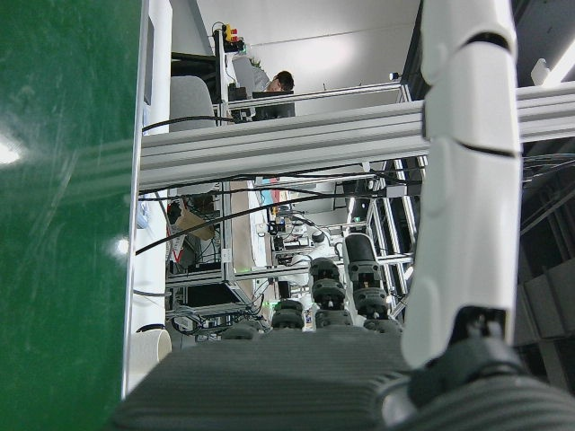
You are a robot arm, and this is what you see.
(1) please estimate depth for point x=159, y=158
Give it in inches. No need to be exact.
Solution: around 19 in
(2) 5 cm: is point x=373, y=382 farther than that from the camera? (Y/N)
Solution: Y
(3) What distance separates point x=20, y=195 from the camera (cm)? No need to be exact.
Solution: around 19 cm
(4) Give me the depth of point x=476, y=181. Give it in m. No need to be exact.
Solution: around 0.07 m
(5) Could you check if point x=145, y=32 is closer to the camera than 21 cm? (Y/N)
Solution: N
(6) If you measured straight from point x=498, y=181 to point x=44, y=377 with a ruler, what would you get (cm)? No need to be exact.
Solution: around 21 cm
